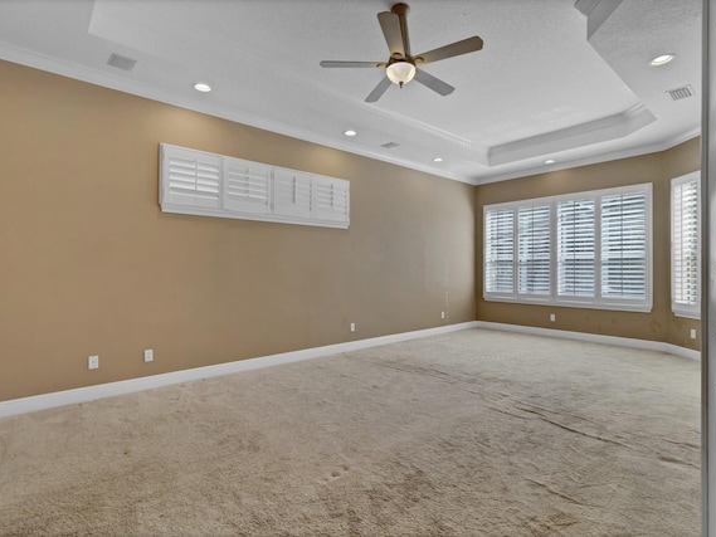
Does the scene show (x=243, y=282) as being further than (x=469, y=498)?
Yes

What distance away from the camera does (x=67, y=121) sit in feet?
11.4

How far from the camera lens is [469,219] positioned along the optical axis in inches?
308

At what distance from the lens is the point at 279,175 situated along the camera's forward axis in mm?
4931

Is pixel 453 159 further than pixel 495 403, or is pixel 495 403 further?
pixel 453 159

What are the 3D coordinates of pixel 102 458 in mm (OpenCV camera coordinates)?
(-1604, 1194, 2475)

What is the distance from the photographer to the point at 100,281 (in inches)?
143

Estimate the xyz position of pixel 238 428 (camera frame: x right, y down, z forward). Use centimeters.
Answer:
(-89, 119, 293)

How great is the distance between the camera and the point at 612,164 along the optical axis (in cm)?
617

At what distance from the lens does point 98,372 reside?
362 cm

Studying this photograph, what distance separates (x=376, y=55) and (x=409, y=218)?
127 inches

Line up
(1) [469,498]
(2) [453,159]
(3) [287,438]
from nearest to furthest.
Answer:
(1) [469,498], (3) [287,438], (2) [453,159]

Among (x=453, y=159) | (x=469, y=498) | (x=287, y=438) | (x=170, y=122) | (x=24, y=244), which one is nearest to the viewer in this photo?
(x=469, y=498)

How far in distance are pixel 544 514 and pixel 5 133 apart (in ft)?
15.0

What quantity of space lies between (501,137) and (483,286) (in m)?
2.93

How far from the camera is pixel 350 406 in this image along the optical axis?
133 inches

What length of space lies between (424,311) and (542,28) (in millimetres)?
4564

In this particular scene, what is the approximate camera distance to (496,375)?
437 centimetres

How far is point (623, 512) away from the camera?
192 cm

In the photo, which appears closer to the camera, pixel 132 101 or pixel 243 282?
pixel 132 101

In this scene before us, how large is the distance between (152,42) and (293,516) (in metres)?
3.63

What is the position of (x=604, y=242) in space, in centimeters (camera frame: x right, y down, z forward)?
(393, -42, 623)

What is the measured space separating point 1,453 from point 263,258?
2.85 meters
